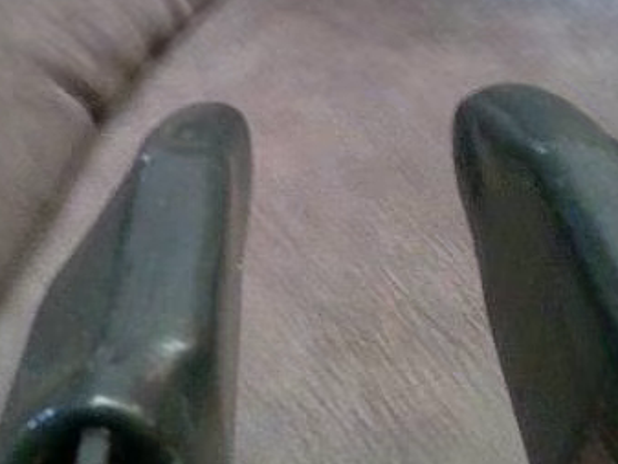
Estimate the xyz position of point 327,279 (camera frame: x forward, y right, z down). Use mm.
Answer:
(243, 5, 14)

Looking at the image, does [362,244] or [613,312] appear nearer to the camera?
[613,312]

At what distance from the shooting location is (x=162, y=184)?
69 millimetres

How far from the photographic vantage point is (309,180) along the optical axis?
26.5cm

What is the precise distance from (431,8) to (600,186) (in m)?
0.29

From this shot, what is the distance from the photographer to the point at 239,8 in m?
0.36

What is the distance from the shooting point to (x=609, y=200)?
6.8 centimetres

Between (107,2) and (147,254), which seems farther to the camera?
(107,2)

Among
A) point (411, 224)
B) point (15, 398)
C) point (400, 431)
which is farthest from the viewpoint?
point (411, 224)

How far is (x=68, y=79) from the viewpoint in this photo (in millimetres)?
267

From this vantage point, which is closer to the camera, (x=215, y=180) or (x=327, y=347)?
(x=215, y=180)

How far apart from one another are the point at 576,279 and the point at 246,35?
0.961 ft

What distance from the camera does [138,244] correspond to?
0.06 meters

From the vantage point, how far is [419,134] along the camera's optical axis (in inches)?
10.85

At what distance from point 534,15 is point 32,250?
235 millimetres

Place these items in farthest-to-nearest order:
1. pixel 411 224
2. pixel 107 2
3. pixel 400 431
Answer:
pixel 107 2 → pixel 411 224 → pixel 400 431

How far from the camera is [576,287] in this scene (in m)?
0.07

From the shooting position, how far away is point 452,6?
0.34 meters

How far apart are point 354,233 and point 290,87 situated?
0.08m

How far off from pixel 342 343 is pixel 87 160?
124mm

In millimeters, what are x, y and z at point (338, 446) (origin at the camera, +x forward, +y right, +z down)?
(221, 8, 61)

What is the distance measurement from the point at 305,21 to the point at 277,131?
0.277ft

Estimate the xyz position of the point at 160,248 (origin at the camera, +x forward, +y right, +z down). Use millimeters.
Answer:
(62, -13, 1)
